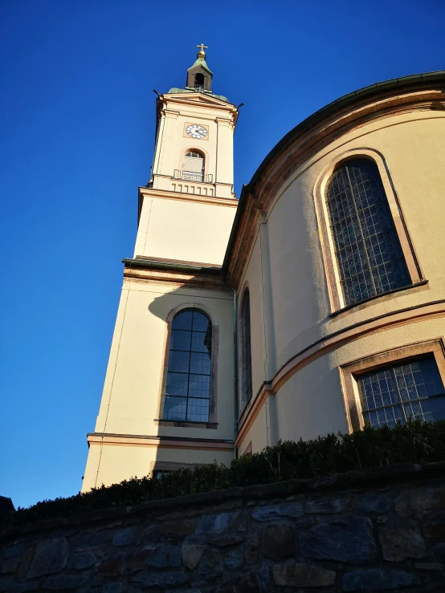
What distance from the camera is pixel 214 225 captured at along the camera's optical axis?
851 inches

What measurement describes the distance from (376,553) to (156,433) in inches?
416

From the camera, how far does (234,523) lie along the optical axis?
17.4 ft

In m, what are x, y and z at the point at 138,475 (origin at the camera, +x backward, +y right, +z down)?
(-13.47, -2.30, 4.90)

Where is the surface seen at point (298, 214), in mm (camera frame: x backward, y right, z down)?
(-12062, 1861, -2009)

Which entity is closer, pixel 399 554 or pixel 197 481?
pixel 399 554

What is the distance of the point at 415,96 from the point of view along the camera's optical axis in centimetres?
1123

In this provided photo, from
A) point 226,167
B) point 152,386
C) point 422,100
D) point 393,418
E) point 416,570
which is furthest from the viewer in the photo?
point 226,167

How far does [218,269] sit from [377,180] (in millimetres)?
8160

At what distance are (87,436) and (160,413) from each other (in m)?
2.21

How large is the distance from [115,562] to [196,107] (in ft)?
85.5

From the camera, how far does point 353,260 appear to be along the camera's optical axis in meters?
10.4

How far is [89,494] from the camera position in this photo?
22.2 ft

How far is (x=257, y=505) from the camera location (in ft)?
17.4

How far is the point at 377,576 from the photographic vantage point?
434 cm

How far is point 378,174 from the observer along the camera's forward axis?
11016 millimetres

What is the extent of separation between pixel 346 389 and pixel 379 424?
821mm

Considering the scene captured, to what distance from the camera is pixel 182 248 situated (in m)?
20.3

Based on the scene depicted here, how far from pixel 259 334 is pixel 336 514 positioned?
7.86m

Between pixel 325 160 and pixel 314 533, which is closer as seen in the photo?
pixel 314 533

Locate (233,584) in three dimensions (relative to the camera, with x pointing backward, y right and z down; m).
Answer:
(-4.95, 0.11, 2.90)

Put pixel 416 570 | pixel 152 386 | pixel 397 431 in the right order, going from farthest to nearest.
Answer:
pixel 152 386 → pixel 397 431 → pixel 416 570

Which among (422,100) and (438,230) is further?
(422,100)
